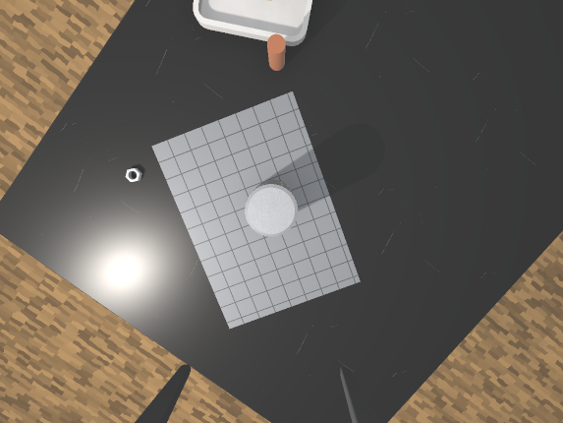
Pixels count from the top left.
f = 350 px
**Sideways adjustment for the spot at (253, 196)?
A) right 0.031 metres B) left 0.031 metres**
B

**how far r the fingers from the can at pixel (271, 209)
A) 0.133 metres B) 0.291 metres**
B

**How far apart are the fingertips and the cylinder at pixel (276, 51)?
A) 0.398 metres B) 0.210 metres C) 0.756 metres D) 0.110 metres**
A

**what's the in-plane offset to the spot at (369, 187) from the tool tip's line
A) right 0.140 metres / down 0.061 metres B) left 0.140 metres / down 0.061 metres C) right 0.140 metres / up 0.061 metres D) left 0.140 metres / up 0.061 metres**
C

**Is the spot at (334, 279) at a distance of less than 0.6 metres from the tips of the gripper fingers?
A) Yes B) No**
A

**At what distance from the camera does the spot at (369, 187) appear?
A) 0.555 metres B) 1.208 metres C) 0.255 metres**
A

